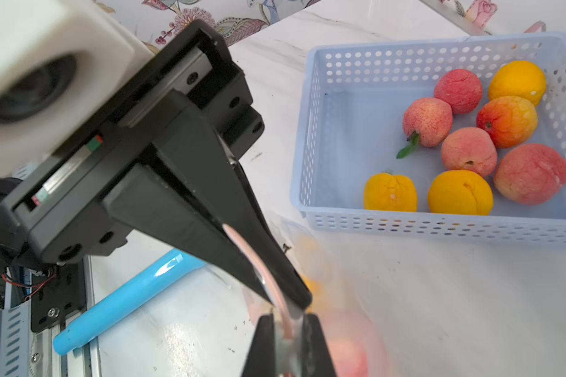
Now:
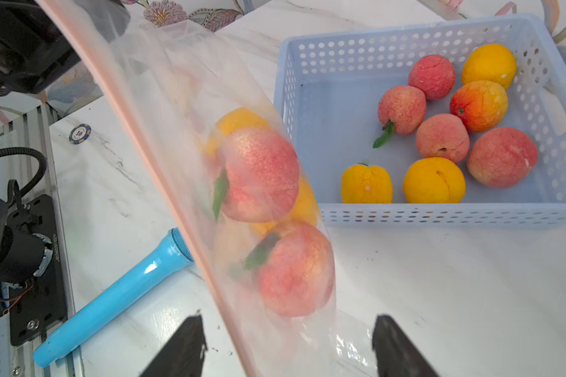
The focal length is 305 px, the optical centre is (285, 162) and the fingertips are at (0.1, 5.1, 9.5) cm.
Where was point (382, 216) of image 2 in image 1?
[406, 226]
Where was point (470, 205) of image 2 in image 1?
[498, 218]
